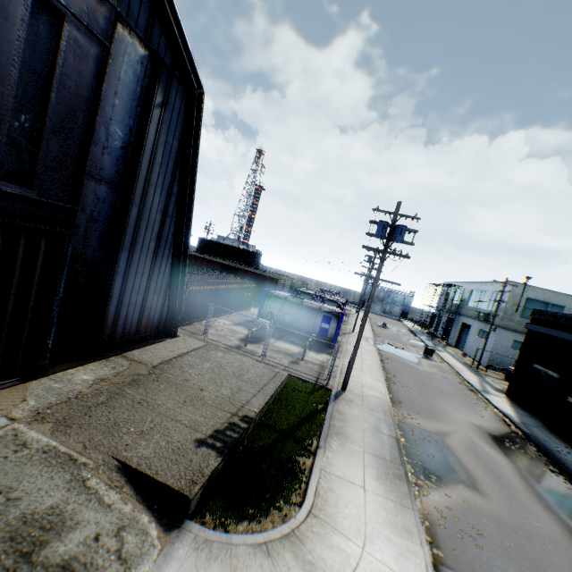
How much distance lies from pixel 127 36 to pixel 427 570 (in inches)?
617

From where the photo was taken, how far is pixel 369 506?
7566 mm

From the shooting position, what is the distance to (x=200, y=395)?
977 cm

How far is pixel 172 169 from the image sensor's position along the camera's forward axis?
11.6 m

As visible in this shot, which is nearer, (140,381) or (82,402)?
(82,402)

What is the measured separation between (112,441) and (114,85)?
32.0 feet

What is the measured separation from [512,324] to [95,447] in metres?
37.7

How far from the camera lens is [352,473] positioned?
8680mm

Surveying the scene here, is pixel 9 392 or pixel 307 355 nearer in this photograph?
pixel 9 392

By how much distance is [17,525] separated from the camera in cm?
457

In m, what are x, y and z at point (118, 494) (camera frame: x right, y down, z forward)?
(-3.35, 4.17, 5.71)

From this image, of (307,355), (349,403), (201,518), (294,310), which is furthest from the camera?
(294,310)

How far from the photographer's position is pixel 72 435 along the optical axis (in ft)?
21.7

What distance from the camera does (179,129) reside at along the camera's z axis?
11.3 metres

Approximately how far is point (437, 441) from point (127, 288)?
14548mm

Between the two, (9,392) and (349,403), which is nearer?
(9,392)

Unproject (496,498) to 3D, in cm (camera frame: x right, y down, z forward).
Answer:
(713, 719, 969)

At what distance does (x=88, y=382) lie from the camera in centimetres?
878

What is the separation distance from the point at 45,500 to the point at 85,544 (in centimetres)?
108

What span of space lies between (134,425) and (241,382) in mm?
4604

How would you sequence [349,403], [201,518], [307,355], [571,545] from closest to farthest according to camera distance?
[201,518] → [571,545] → [349,403] → [307,355]

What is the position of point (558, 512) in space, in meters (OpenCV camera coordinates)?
(9.34, 7.77, 9.81)

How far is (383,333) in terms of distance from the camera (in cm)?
3856
